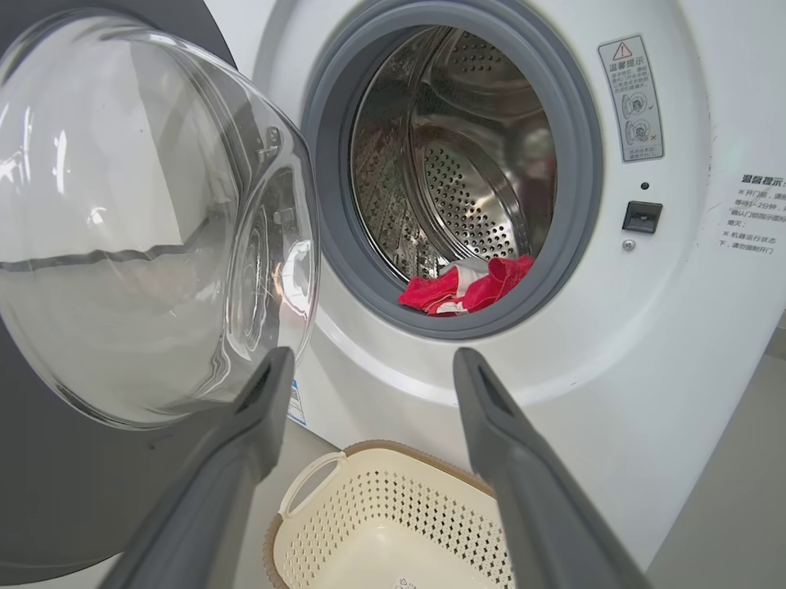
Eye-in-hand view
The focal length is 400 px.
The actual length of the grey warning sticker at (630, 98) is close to 3.3 in.
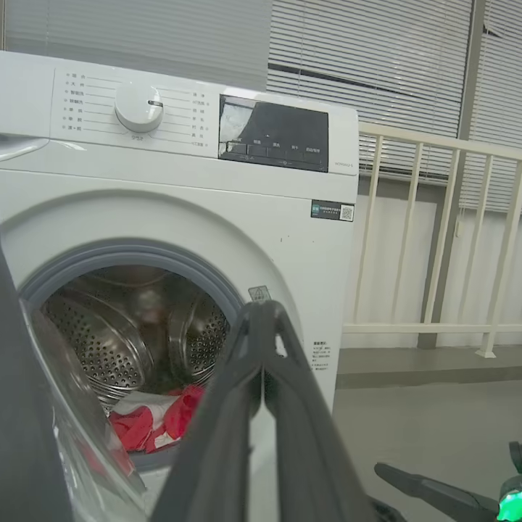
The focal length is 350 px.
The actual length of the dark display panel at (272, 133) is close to 5.8 in.
